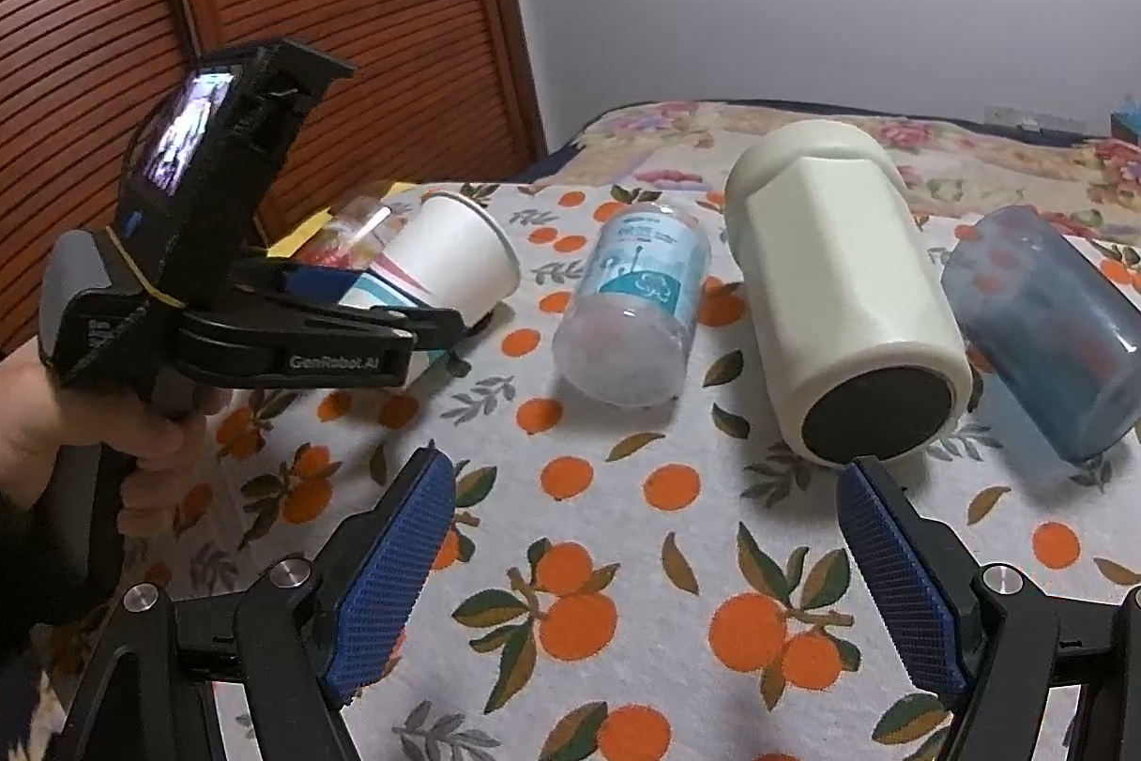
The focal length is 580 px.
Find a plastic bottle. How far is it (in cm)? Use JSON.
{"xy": [622, 342], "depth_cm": 22.0}
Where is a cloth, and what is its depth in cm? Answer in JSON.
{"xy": [659, 732], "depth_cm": 13.2}
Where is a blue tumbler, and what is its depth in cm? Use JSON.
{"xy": [1081, 359], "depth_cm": 16.3}
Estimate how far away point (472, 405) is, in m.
0.253
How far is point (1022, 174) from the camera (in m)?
0.968
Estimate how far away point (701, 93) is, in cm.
213.4
